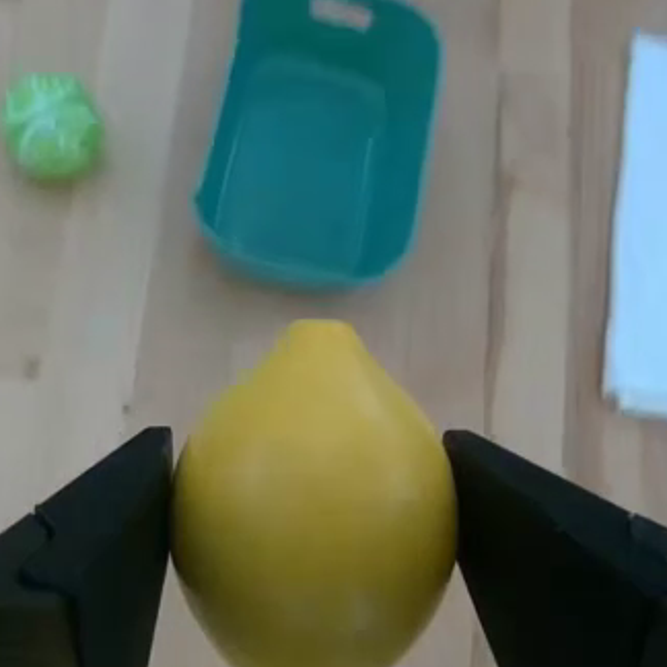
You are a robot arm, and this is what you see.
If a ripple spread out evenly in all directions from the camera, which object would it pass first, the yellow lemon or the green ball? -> the yellow lemon
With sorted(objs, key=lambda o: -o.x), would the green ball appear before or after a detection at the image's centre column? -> after
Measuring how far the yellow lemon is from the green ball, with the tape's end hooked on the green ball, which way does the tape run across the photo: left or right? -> right
